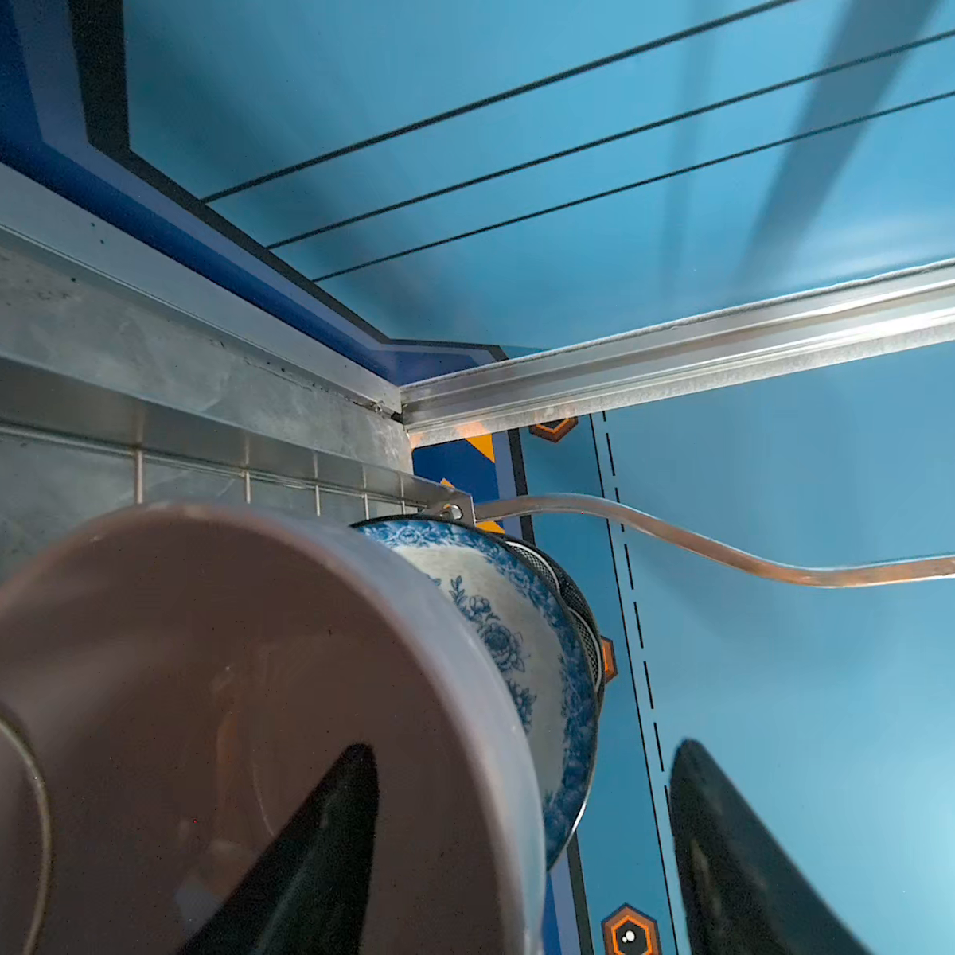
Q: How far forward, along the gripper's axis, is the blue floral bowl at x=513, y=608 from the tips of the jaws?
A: 0.092m
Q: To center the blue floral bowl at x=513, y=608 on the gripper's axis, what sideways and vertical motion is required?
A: left by 0.006m and down by 0.043m
